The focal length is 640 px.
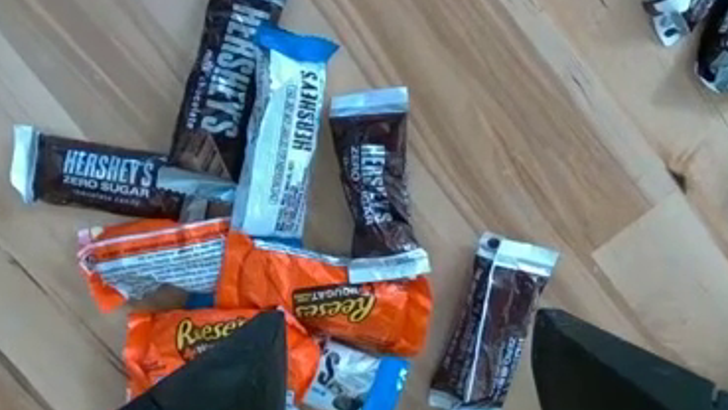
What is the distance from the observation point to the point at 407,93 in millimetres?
261

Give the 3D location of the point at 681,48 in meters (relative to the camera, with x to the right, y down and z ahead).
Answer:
(0.128, -0.063, 0.261)

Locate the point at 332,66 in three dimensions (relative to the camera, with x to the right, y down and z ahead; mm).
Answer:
(-13, -56, 260)

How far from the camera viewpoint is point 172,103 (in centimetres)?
26.0

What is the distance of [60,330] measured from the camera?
268 millimetres

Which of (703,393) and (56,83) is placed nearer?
(703,393)

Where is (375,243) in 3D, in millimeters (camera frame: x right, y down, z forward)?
(5, 15, 252)

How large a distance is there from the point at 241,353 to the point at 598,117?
0.713ft

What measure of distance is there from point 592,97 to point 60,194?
0.217m

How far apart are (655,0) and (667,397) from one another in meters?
0.219

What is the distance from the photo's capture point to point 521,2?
0.259 meters

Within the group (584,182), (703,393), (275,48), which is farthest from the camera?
(584,182)

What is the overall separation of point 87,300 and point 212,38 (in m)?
0.121

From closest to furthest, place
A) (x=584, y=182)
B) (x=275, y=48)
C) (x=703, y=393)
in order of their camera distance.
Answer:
1. (x=703, y=393)
2. (x=275, y=48)
3. (x=584, y=182)

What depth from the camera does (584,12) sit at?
259 mm

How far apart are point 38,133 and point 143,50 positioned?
0.053 m

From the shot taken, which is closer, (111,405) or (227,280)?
(227,280)

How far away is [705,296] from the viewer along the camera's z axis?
0.884 feet

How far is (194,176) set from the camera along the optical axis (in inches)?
9.87

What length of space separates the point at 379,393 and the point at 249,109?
0.125m

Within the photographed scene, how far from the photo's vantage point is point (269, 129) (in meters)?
0.240

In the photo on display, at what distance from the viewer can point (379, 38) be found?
0.259m

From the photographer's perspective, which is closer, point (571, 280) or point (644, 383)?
point (644, 383)
